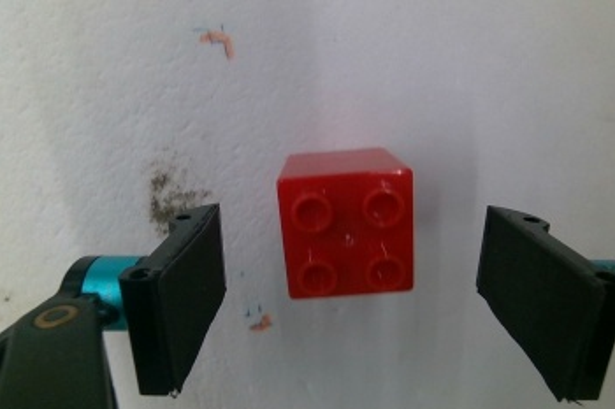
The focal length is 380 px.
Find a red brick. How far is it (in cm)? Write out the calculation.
Pixel: (347, 222)
Opposite edges: (281, 227), (411, 218)
Apparent size = √((411 − 281)² + (227 − 218)²) = 130 px
Physical size ≈ 3.0 cm
Distance = focal length × physical size ÷ apparent size = 380 × 3.0 ÷ 130 = 8.8 cm
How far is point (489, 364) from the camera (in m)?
0.147
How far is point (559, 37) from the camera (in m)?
0.114
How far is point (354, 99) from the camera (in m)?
0.120
